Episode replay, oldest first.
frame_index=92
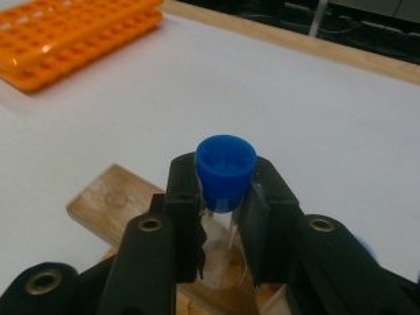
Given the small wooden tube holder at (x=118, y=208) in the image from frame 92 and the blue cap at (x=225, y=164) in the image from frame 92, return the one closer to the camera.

the blue cap

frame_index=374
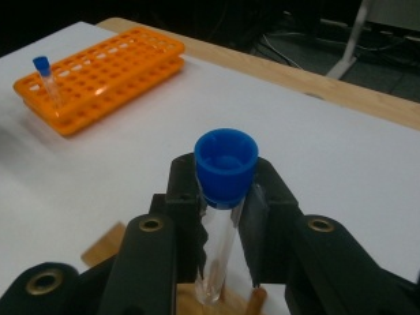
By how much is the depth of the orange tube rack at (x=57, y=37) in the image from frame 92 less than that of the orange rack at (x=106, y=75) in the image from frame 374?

88mm

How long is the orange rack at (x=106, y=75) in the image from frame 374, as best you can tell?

approx. 245mm

